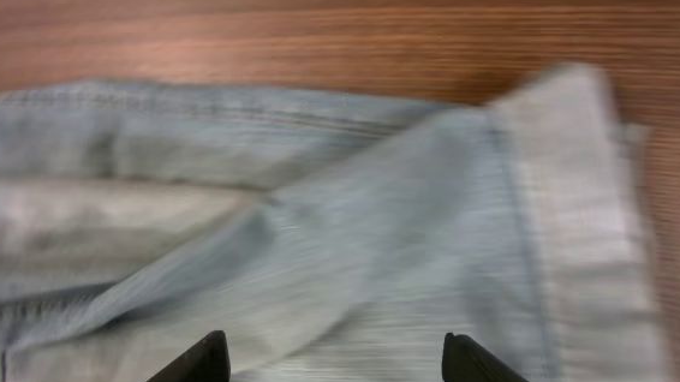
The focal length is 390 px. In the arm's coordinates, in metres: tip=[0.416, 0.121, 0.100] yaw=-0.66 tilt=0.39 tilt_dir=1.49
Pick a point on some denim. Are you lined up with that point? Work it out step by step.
Denim: at (361, 234)
Spot straight below the gripper: (390, 257)
Error right in the picture ≈ -0.015 m
Error up in the picture ≈ 0.011 m
Picture right, in the arm's axes = (cos(yaw), sin(yaw)) = (cos(-0.66), sin(-0.66)) = (0.790, -0.613)
Picture up, in the arm's axes = (-sin(yaw), cos(yaw)) = (0.613, 0.790)
Move = error right * picture right + error up * picture up = -0.015 * (0.790, -0.613) + 0.011 * (0.613, 0.790) = (-0.005, 0.018) m
Target = tip + move = (0.416, 0.121) + (-0.005, 0.018) = (0.411, 0.139) m
Length of the move = sqrt((-0.005)^2 + 0.018^2) = 0.019 m
Lined up (within 0.02 m)? 0.019 < 0.02, so yes
